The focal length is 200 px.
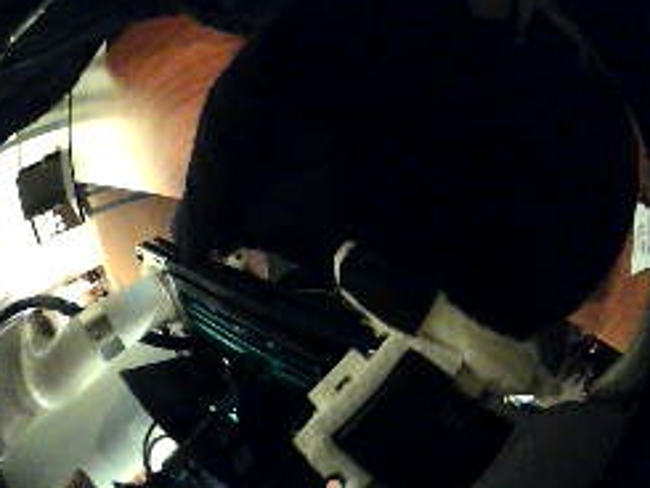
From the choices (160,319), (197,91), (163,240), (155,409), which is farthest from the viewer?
(163,240)

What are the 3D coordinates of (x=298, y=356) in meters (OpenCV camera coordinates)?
(-0.028, 0.132, 0.211)

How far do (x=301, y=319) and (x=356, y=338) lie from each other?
0.190 ft

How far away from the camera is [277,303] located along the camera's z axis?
0.21m

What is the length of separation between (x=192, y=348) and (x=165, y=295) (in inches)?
5.52

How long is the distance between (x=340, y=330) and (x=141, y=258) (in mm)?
382

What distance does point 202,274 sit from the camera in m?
0.24

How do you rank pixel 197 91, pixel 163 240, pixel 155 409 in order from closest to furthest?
pixel 197 91
pixel 155 409
pixel 163 240

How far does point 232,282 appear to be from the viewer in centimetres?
23.0

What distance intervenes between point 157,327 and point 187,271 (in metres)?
0.15

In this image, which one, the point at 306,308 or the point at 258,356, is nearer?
the point at 306,308

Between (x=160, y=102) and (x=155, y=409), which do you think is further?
(x=155, y=409)

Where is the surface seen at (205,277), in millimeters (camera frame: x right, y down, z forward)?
(-157, 42, 233)

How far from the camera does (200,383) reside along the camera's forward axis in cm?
28.7

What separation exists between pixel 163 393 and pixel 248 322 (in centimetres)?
23.3

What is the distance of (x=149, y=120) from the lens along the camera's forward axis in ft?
0.33

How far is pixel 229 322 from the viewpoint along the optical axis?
9.68 inches

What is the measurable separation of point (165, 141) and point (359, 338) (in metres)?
0.22

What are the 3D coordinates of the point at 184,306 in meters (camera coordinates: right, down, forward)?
(-0.242, 0.106, 0.284)

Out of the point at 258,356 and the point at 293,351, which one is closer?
the point at 293,351

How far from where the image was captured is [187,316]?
0.965 ft

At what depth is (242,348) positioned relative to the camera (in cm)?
26.0

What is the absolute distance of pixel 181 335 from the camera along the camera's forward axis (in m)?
0.32
